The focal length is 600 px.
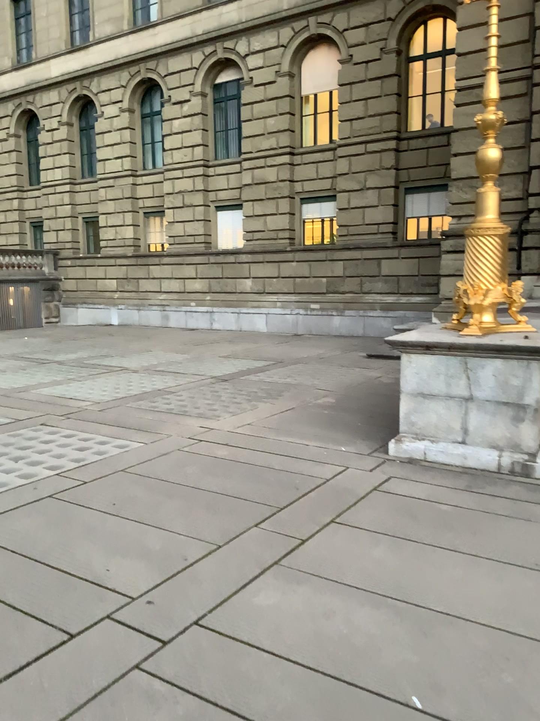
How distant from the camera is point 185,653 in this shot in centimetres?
268

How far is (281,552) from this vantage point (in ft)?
12.1

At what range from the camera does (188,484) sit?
4.86m

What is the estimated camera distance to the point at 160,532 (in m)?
3.96

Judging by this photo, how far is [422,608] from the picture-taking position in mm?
3043

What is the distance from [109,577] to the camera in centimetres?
337

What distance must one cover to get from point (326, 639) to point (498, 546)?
1497 mm

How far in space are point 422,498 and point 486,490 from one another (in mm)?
571

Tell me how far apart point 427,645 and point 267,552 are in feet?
3.96

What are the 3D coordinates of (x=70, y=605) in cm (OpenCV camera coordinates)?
(-102, 130, 307)

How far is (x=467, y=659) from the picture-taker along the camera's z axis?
263 cm

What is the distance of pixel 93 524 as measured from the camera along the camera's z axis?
4.09m

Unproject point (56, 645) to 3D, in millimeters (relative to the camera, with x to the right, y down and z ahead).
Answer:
(-973, 1336, 2732)

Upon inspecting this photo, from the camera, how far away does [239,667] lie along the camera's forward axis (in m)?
2.58

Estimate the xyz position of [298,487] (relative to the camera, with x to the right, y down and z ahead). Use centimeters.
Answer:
(23, 108, 478)
